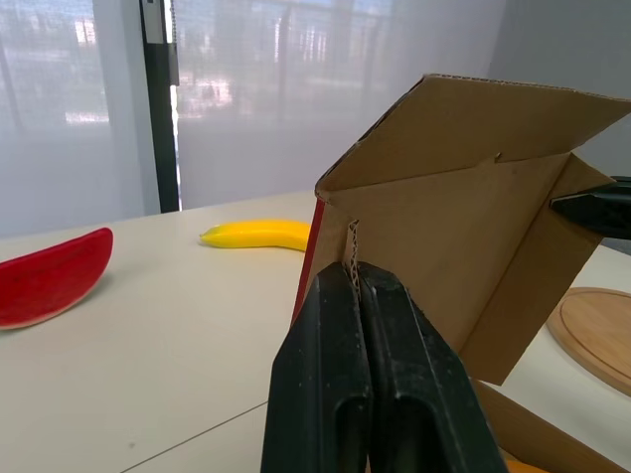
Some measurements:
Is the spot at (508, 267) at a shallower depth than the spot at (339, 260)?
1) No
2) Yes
1)
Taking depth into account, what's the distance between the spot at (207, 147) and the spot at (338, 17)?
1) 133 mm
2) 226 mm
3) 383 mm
3)
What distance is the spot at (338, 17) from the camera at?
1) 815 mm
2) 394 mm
1)
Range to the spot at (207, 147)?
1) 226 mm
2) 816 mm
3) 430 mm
2)
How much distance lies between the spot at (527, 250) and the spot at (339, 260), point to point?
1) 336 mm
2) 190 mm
2)
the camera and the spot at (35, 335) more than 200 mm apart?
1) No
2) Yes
2)
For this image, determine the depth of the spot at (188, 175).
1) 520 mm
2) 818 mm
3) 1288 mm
2)
